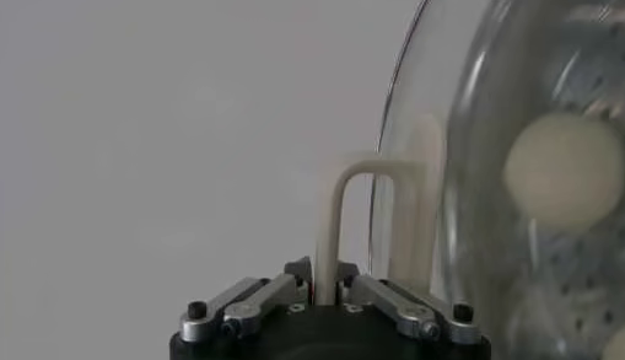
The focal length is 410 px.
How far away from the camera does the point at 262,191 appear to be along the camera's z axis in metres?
0.484

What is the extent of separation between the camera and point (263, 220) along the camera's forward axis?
19.48 inches

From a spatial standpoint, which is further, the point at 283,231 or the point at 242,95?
the point at 283,231

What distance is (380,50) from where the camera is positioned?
45.4cm

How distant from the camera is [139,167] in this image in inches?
18.25

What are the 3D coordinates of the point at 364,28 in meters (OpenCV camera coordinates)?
(0.056, -0.166, 0.444)

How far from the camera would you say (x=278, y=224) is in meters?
0.498

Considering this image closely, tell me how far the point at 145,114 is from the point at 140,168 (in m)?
0.064

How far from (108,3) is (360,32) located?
27.3 centimetres

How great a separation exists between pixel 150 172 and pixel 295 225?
0.184m

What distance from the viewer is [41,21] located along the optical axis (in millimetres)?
416

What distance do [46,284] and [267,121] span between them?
34.7cm

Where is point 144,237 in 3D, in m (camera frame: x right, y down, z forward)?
(-0.207, 0.071, 0.488)

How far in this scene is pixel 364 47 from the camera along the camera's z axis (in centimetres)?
45.0

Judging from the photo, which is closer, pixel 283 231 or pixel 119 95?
pixel 119 95

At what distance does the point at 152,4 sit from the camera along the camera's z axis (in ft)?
1.364

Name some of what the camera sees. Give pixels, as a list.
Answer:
- buns (565, 170)
